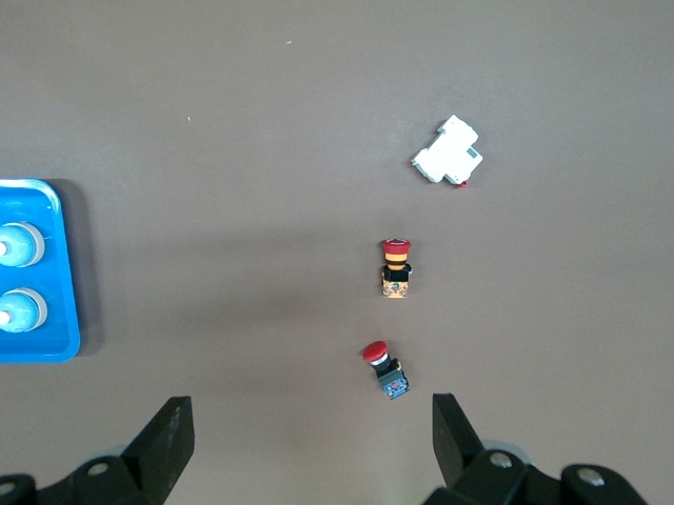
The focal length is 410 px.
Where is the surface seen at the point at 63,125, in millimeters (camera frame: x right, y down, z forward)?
(-378, -176, 552)

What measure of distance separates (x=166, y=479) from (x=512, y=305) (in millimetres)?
538

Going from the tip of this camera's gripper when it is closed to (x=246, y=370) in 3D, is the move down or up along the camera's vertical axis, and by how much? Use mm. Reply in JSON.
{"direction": "down", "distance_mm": 115}

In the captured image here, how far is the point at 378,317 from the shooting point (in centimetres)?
58.5

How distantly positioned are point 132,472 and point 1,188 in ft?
1.970

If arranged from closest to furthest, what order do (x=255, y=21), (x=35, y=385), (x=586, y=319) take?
(x=255, y=21) → (x=586, y=319) → (x=35, y=385)

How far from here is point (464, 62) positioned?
0.520 m

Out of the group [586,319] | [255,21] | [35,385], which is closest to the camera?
[255,21]

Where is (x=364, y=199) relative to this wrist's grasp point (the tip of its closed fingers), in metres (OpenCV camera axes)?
(0.045, -0.134, 0.392)

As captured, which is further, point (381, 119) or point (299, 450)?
point (299, 450)

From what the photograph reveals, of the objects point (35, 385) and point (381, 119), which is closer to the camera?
point (381, 119)

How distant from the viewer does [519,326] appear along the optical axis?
1.900 ft

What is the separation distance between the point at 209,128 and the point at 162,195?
11.3cm

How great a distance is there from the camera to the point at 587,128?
0.528 metres

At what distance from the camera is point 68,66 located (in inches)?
21.23

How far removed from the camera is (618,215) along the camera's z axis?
1.791 feet

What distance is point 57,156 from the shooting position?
56.0 centimetres

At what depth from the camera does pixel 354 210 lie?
0.559 metres

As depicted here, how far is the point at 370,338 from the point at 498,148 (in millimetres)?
314

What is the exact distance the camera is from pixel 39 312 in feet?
1.907

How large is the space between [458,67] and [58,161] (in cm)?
55.7

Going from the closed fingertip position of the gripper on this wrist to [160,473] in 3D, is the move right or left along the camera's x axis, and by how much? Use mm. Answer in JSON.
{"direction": "left", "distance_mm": 43}

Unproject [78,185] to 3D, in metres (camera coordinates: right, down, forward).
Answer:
(-0.366, -0.096, 0.566)

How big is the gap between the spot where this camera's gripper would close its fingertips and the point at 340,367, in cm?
45.0

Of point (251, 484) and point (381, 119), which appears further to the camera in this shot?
point (251, 484)

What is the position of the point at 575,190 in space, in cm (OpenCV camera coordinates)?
(31.6, -8.5, 54.3)

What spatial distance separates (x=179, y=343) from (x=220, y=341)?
0.063m
